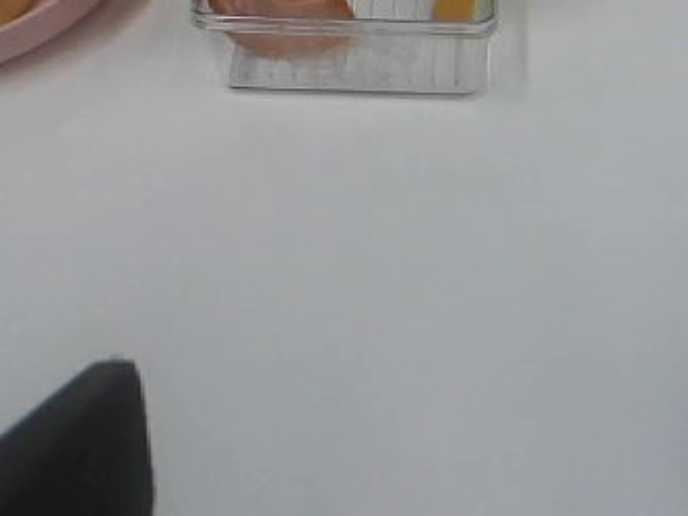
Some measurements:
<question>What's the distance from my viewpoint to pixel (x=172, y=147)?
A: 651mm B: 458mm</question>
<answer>B</answer>
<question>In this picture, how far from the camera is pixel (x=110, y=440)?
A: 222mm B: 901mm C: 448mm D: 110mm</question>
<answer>D</answer>
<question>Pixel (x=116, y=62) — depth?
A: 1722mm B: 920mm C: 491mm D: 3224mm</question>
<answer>C</answer>
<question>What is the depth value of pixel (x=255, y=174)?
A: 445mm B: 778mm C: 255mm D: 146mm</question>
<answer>A</answer>
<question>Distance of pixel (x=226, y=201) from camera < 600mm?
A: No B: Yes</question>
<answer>B</answer>
